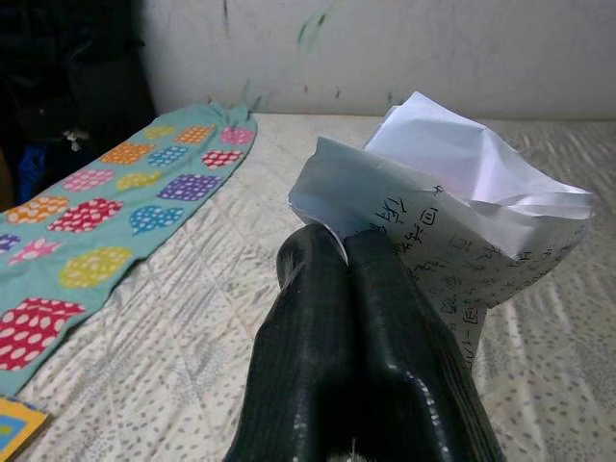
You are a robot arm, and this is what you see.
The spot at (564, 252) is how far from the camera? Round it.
About 11 cm.

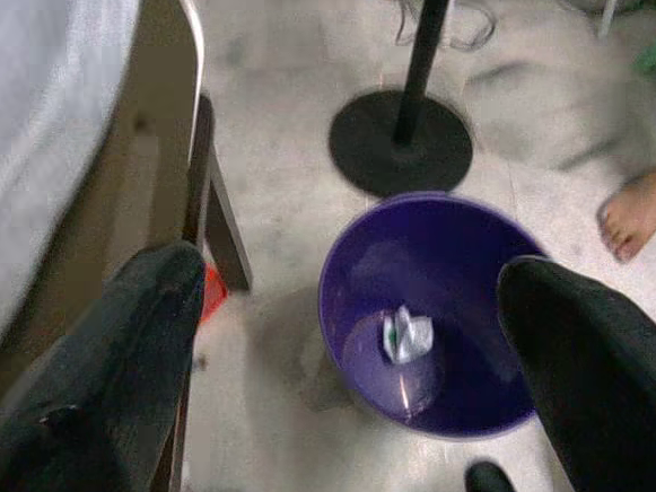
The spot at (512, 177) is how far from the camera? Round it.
About 91 cm.

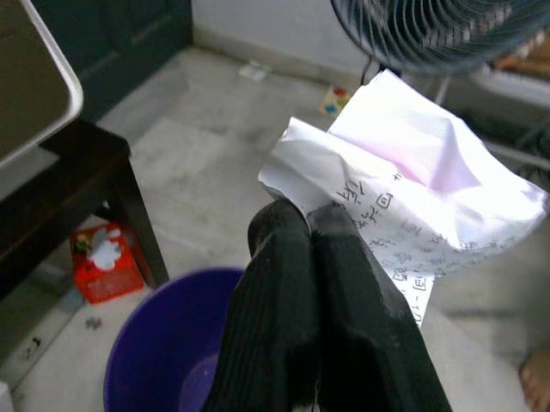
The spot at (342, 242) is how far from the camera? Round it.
About 7 cm.

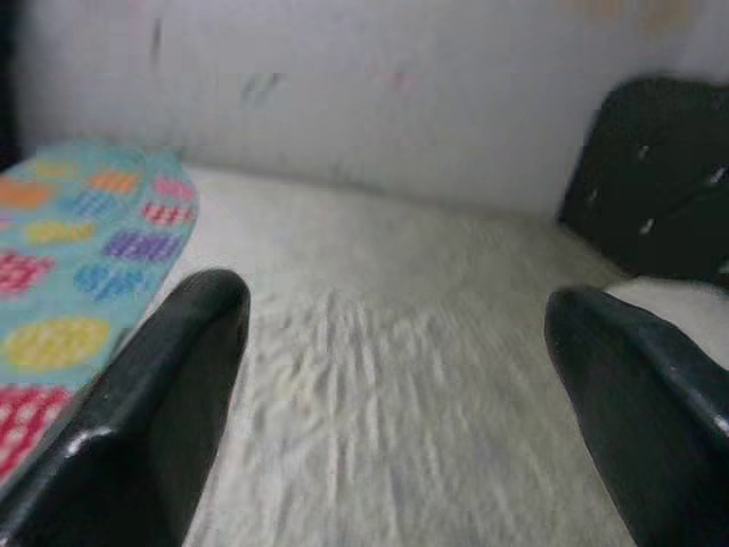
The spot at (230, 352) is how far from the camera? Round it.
About 9 cm.

